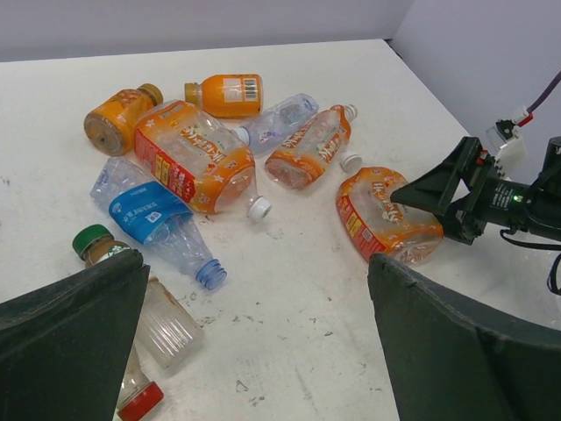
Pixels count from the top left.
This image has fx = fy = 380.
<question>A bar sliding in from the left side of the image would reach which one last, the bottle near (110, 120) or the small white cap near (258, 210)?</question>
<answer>The small white cap</answer>
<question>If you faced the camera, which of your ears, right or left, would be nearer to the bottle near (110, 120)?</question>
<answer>Right</answer>
